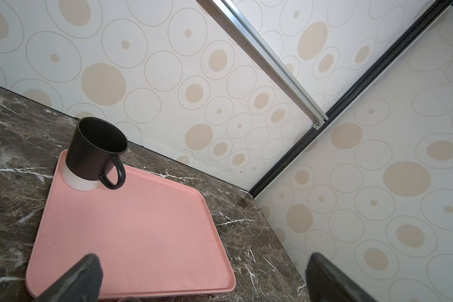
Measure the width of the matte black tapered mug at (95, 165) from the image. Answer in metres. About 0.090 metres
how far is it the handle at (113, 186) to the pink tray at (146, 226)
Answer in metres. About 0.108 metres
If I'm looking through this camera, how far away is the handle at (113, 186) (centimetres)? About 35.8 centimetres
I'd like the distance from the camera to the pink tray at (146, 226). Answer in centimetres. About 41.1 centimetres
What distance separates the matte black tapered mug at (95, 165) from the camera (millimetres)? About 342 millimetres
